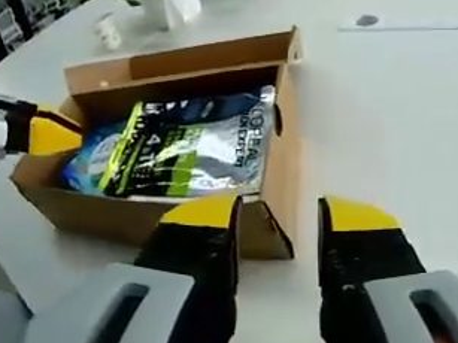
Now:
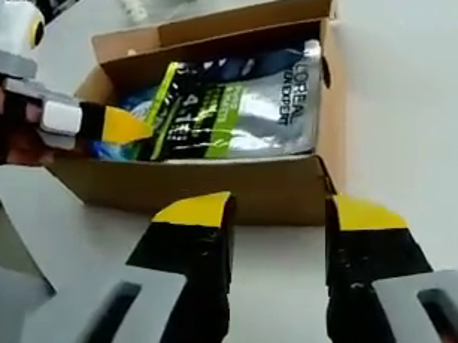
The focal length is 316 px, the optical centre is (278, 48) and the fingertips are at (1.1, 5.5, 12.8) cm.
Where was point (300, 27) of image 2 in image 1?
[258, 71]
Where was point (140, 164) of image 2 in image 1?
[106, 198]
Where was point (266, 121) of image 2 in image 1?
[222, 163]
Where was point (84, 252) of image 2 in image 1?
[58, 273]
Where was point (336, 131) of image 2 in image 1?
[286, 176]
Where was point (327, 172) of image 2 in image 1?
[273, 215]
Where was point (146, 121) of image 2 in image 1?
[112, 156]
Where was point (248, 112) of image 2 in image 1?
[206, 153]
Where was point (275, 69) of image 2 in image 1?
[232, 113]
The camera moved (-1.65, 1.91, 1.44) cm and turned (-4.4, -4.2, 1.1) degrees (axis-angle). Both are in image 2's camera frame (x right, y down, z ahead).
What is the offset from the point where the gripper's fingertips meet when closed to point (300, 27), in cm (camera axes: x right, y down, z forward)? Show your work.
Same point in image 1: (258, 71)
Lens distortion: small
Without the rotation = (258, 71) rotated by (4.4, 4.2, -1.1) degrees = (281, 47)
Parallax in y = 47 - 27 = 20 px
Pixels from centre = 47 - 48 = -1 px
Depth = (focal length × move down - pixels from centre × move ahead) / parallax = (316 × 1.91 - (-1) × 1.44) / 20 = (603.56 - (-1.44)) / 20 = 605 / 20 = 30.2 cm
Right of the camera = (x - centre x) × depth / focal length = (300 - 278) × 30.2 / 316 = 2.1 cm
Down from the camera = (y - centre y) × depth / focal length = (27 - 48) × 30.2 / 316 = -2.0 cm
Offset = (right, down, depth) - fingertips = (2.1, -2.0, 30.2) - (1.1, 5.5, 12.8) = (1.0, -7.5, 17.4) cm
Between the fingers? no
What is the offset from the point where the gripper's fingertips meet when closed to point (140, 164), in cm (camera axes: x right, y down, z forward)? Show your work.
Same point in image 1: (106, 198)
Lens distortion: too large to triangulate
Depth ≈ 19.8 cm
Right of the camera ≈ -9.7 cm
Down from the camera ≈ 8.3 cm
Offset = (right, down, depth) - fingertips = (-9.7, 8.3, 19.8) - (1.1, 5.5, 12.8) = (-10.8, 2.8, 7.0) cm
Between the fingers? no
